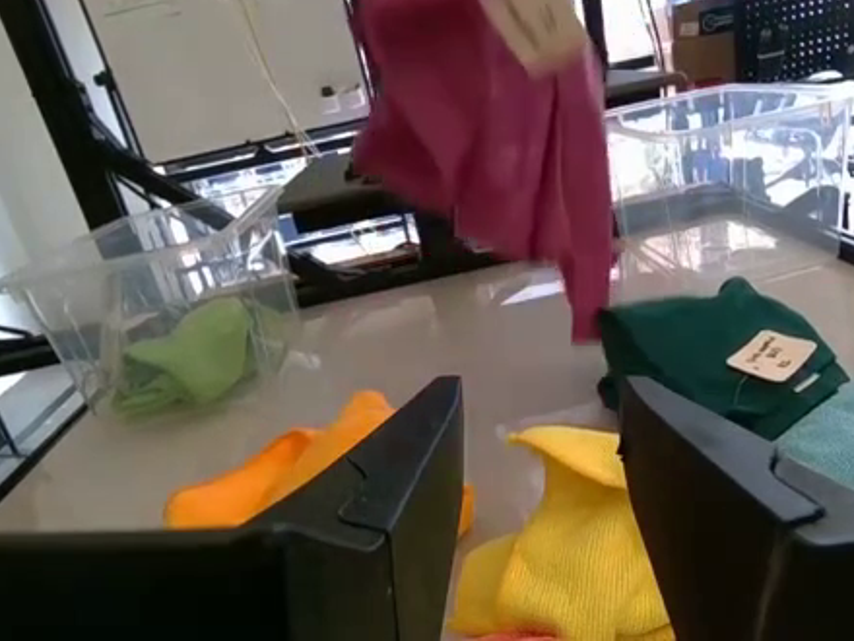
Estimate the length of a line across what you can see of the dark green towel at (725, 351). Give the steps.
Actual size ~ 14.2 cm
Opposite edges: (602, 328), (846, 375)
Apparent size = sqrt((846 - 602)**2 + (375 - 328)**2) = 248 px
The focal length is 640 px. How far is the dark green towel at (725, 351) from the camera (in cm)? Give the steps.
Distance from the camera = focal length * actual size / apparent size = 640 * 14.2 / 248 = 36.6 cm
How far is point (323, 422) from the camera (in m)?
0.489
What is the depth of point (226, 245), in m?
0.499
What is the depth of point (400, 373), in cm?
54.3
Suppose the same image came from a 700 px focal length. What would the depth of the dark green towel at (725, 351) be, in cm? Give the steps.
Distance from the camera = focal length * actual size / apparent size = 700 * 14.2 / 248 = 40.1 cm
